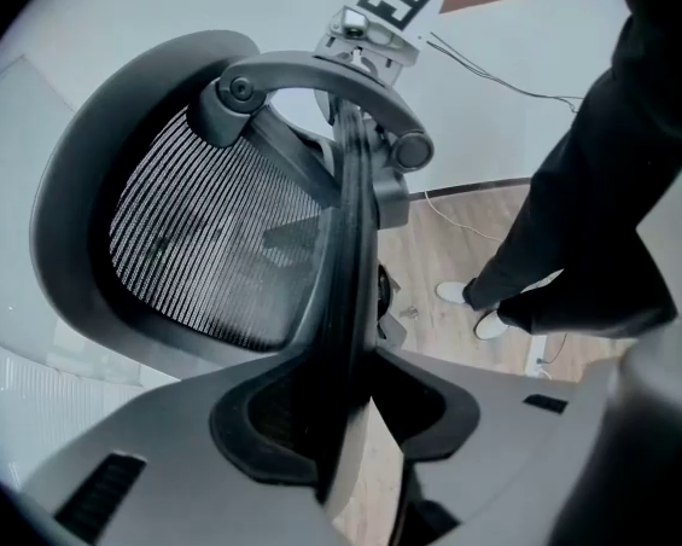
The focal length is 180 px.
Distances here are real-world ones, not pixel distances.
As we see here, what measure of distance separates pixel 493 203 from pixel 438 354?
119.5 cm

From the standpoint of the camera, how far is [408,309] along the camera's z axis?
3.294 ft

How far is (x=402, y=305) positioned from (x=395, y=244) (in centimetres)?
42.0

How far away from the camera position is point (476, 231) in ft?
3.49

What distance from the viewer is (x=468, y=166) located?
991 millimetres

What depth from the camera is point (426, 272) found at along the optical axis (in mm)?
1060

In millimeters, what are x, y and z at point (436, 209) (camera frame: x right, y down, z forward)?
(711, -472, 1220)

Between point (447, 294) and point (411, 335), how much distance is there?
1.057 ft

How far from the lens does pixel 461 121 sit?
2.511 feet

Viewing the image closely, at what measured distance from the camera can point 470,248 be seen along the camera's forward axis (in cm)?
103.5

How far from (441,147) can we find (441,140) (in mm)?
49

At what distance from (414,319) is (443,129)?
1.16m

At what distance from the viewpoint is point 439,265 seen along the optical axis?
41.47 inches

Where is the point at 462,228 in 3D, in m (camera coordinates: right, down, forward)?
(0.845, -0.303, 1.100)

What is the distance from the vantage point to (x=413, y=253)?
1138 mm

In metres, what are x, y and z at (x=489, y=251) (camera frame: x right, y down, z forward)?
(0.968, -0.133, 0.985)

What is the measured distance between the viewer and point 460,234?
1.09m
